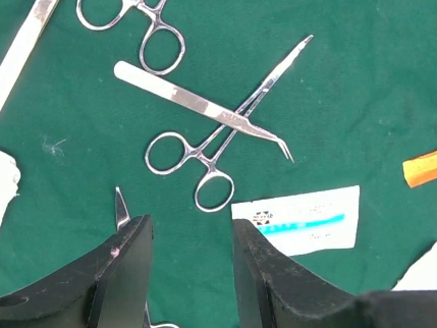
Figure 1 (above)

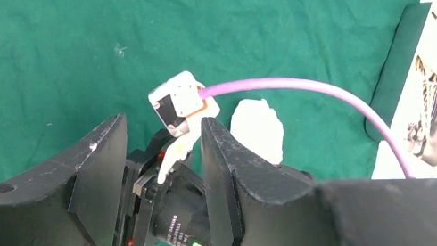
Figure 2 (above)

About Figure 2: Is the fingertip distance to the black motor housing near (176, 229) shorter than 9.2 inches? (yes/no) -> Yes
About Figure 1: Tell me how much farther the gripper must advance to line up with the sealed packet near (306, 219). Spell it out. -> Three inches
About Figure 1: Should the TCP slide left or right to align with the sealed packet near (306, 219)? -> Right
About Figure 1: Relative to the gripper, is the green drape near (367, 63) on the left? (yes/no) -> No
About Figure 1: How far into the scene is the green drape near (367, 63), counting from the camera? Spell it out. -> Ten inches
